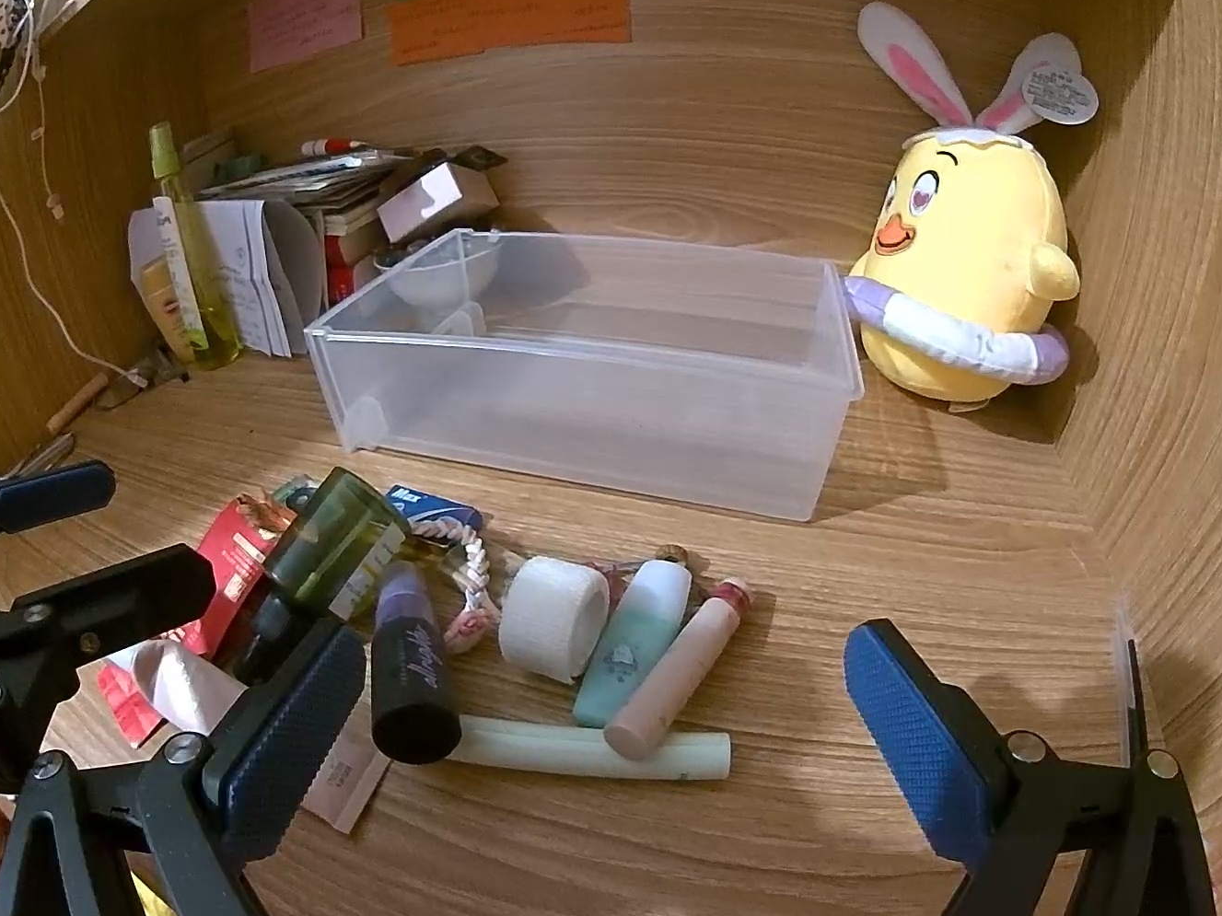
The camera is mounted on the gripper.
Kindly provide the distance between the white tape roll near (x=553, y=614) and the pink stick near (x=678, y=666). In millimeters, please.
45mm.
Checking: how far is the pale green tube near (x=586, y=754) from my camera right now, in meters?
0.16m.
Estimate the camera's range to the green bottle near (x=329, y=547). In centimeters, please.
20cm.
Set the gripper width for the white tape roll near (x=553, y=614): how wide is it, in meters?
0.04m.
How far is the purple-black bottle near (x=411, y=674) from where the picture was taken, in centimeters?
15cm.
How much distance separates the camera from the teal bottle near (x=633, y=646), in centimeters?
19cm.
